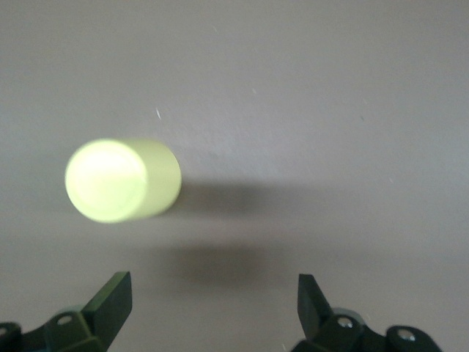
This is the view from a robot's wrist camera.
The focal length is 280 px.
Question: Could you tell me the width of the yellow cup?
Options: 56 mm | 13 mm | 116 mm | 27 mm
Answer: 56 mm

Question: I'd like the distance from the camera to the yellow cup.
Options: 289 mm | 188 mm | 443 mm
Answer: 188 mm

